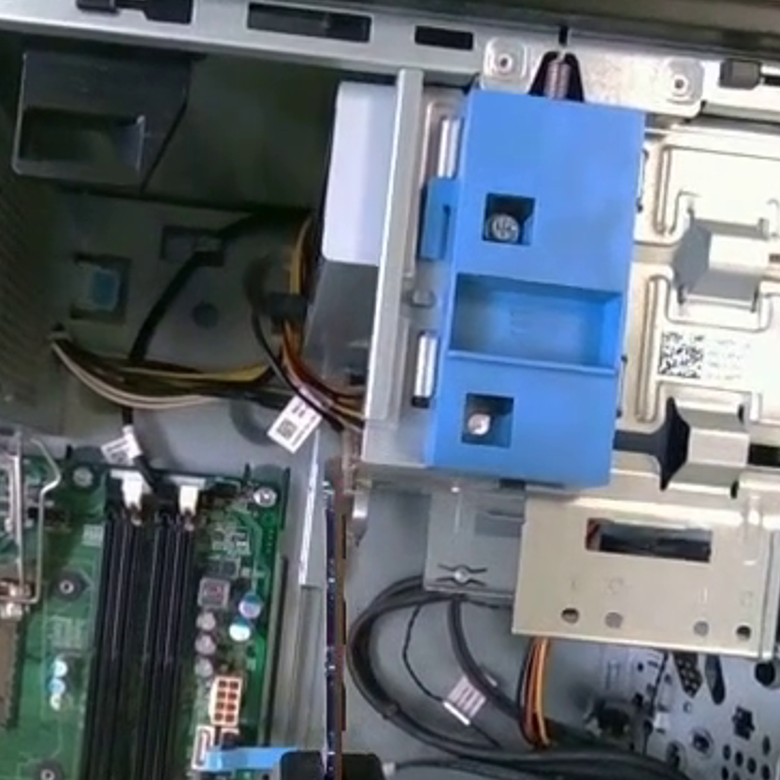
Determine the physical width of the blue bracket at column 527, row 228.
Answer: 4.0 cm
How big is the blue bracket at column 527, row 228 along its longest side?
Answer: 8.1 cm
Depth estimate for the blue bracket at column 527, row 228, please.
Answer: 18.3 cm
